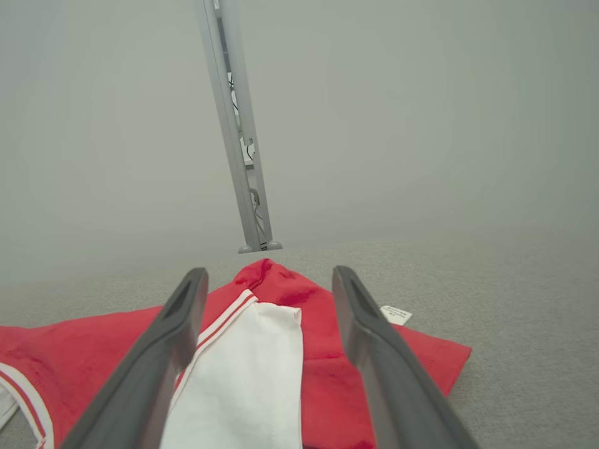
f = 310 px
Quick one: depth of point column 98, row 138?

Approximately 68.2cm.

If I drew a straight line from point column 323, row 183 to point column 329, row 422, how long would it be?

Approximately 60.4cm.

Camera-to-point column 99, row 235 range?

Approximately 77.1cm.

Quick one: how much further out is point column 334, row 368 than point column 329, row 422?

Approximately 3.2cm.

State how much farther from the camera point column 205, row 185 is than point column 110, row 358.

Approximately 49.3cm.

